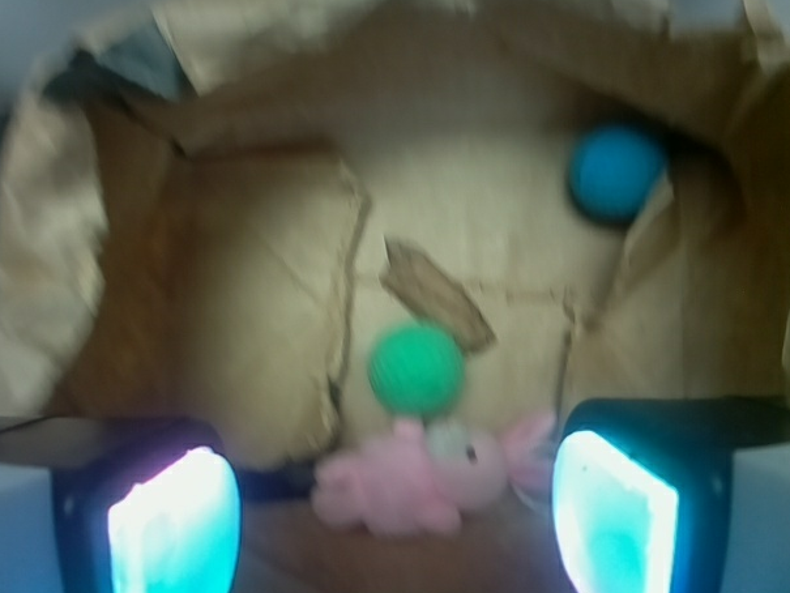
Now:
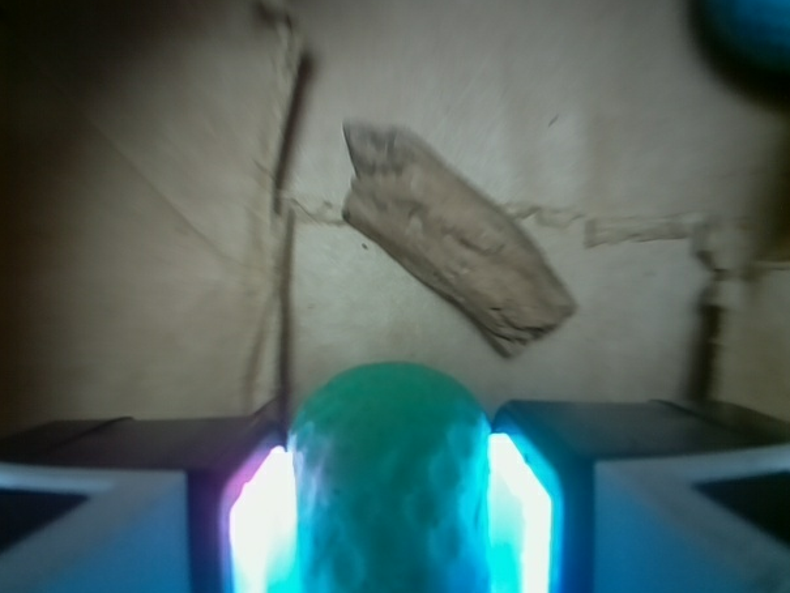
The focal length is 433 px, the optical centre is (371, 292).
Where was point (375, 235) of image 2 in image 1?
[396, 293]
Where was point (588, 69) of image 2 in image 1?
[510, 213]
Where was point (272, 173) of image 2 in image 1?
[345, 259]
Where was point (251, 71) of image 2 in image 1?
[338, 206]
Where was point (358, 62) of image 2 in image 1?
[392, 203]
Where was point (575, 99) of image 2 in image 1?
[502, 228]
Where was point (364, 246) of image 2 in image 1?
[390, 298]
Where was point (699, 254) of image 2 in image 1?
[565, 311]
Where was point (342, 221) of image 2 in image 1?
[380, 286]
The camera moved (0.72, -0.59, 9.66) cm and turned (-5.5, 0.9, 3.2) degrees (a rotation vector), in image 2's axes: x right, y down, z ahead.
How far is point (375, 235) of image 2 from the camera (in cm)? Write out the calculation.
Match in image 1: (396, 293)
Lens distortion: small
Without the rotation = (396, 293) rotated by (5.5, -0.9, -3.2) degrees = (388, 250)
Shift in y = 250 - 235 = 15 px
Pixels from centre = 250 - 292 = -42 px
Depth = (focal length × move down - pixels from centre × move ahead) / shift = (433 × (-0.59) - (-42) × 9.66) / 15 = (-255.47 - (-405.72)) / 15 = 150.25 / 15 = 10.0 cm
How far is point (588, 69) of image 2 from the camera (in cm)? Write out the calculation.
Match in image 1: (510, 213)
Lens distortion: too large to triangulate
Depth ≈ 9.9 cm
